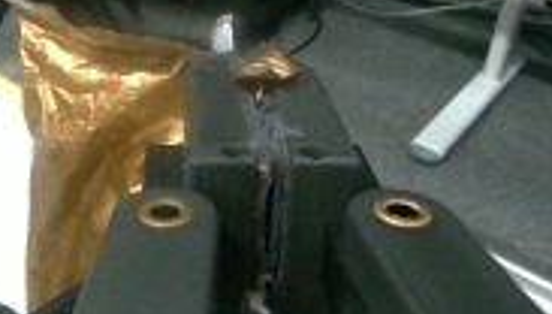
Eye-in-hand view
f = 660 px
the depth at point (x=7, y=10) in m? Number only.
=> 1.51
I wonder if point (x=375, y=16) is further away from the camera than point (x=182, y=227).
=> yes
Give the depth of point (x=260, y=152) relative to the camera. Measure in m. Number only.
=> 0.09
